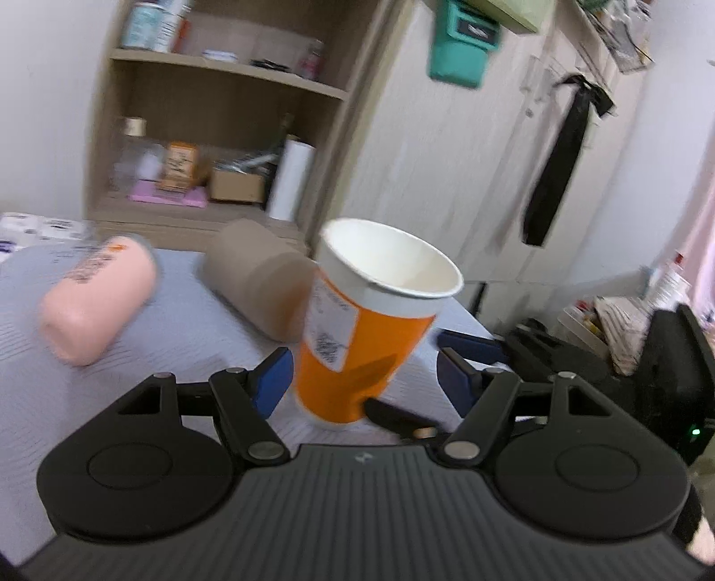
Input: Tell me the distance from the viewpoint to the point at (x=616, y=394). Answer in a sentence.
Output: The point at (x=616, y=394) lies at roughly 13.6 centimetres from the camera.
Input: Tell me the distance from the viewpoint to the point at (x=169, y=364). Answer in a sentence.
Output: The point at (x=169, y=364) lies at roughly 21.4 centimetres from the camera.
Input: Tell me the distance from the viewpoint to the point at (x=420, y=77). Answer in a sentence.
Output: The point at (x=420, y=77) lies at roughly 54.2 centimetres from the camera.
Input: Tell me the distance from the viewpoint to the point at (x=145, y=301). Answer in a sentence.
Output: The point at (x=145, y=301) lies at roughly 23.5 centimetres from the camera.
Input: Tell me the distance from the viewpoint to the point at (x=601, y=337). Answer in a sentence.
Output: The point at (x=601, y=337) lies at roughly 80.0 centimetres from the camera.
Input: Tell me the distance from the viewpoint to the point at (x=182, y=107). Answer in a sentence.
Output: The point at (x=182, y=107) lies at roughly 66.2 centimetres from the camera.
